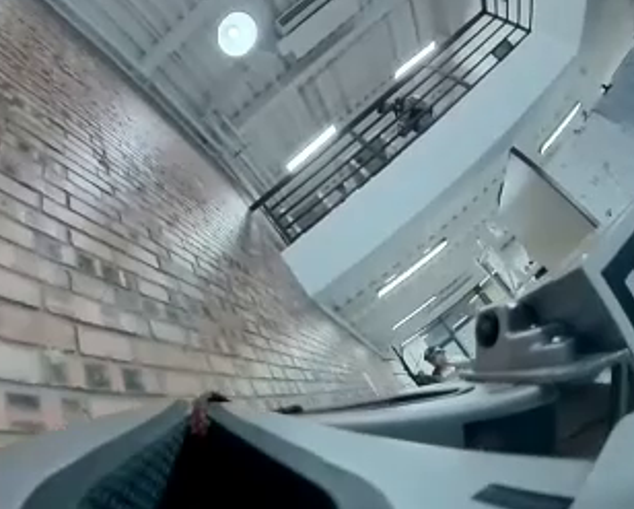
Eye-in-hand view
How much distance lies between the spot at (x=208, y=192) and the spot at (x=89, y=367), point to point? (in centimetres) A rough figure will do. Somewhere around 196 centimetres.
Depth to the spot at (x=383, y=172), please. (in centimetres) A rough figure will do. It's about 366 centimetres away.
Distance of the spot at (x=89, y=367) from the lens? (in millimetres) 360 millimetres from the camera.
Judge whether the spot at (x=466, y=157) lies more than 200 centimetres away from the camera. yes
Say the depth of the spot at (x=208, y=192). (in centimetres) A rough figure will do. 216 centimetres, roughly.
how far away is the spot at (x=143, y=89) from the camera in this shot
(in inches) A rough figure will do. The spot at (x=143, y=89) sits about 127 inches away.
